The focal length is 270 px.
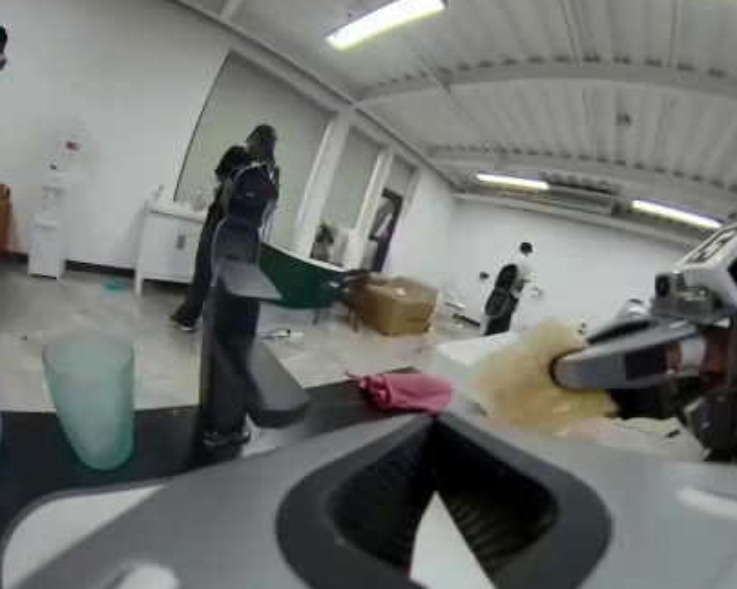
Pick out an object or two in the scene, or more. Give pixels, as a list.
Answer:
- translucent green cup (90, 398)

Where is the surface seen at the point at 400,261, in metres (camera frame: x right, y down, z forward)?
(0.579, -0.608, 5.030)

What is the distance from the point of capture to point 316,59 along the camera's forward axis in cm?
267.8

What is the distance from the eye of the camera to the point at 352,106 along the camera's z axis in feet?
11.262

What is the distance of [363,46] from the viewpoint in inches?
90.09

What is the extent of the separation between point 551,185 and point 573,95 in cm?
191.1

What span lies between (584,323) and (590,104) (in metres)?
3.174

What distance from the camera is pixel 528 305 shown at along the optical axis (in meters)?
4.178

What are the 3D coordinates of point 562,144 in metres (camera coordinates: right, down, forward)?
(2.352, -1.903, 2.603)

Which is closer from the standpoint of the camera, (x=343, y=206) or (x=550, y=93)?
(x=550, y=93)

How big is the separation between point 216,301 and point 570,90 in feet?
10.107

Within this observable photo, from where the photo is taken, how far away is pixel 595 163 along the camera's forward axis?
251.7 cm

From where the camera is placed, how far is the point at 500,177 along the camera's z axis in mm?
3756

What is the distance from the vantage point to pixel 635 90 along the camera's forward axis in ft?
4.108

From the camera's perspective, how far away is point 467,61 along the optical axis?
1.965 meters

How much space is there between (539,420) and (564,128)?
354.9cm

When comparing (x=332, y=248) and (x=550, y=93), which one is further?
(x=332, y=248)

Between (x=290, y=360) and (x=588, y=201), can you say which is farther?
(x=588, y=201)
